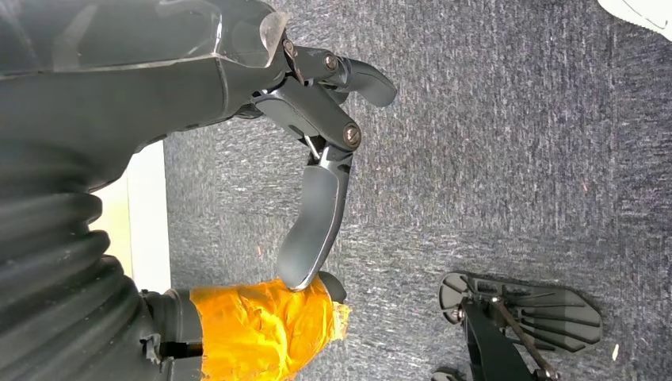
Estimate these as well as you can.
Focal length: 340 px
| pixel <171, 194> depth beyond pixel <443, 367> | 57.6 cm |
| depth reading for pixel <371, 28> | 60.6 cm |
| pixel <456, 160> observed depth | 52.6 cm |
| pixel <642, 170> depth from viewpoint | 39.5 cm |
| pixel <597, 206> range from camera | 42.2 cm |
